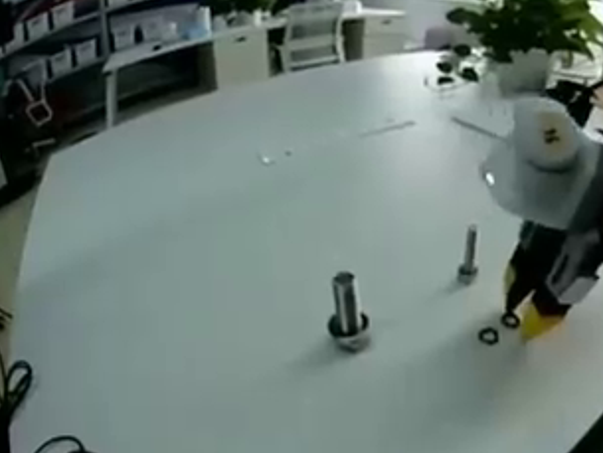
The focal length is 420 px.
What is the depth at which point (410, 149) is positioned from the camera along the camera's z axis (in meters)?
0.68

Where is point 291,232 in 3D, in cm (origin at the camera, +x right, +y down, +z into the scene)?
(-1.2, 0.7, 51.3)

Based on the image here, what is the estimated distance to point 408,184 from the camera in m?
0.57

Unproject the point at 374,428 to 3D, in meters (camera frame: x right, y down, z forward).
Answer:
(0.047, 0.147, 0.279)

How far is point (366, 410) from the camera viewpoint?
29.4cm

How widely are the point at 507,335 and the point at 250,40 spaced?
3566 mm

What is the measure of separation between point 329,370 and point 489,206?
31.6cm

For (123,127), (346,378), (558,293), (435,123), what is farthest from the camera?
(123,127)

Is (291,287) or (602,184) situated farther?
(291,287)

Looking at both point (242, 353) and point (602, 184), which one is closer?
point (602, 184)

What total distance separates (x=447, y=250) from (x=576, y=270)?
195mm

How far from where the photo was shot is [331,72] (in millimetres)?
1222

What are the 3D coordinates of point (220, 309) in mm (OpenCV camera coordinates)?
(-86, 80, 418)

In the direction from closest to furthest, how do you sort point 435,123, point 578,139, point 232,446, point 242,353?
1. point 578,139
2. point 232,446
3. point 242,353
4. point 435,123

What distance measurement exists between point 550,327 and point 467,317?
0.08 m

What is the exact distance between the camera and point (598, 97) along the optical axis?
95.3 cm

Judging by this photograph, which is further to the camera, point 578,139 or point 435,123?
point 435,123

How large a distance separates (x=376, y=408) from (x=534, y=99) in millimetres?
244

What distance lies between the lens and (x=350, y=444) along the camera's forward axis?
0.27 m

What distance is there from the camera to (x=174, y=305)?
0.43 meters

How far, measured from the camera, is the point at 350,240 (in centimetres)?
48.0

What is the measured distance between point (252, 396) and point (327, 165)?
0.41m

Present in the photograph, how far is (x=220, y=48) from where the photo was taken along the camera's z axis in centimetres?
333.1
